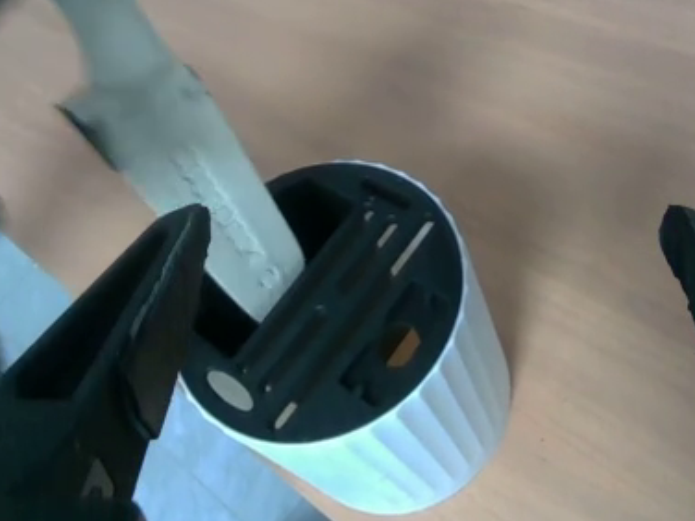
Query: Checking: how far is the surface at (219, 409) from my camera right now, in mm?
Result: The depth is 280 millimetres.
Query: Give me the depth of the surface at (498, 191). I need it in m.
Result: Roughly 0.529 metres from the viewpoint.
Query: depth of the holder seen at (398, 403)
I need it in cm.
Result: The holder seen at (398, 403) sits about 26.6 centimetres away.
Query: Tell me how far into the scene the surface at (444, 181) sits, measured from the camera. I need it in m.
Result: 0.549 metres.
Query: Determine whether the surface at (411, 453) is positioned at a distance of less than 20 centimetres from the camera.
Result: No.
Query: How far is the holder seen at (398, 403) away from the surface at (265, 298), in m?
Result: About 0.087 metres apart.
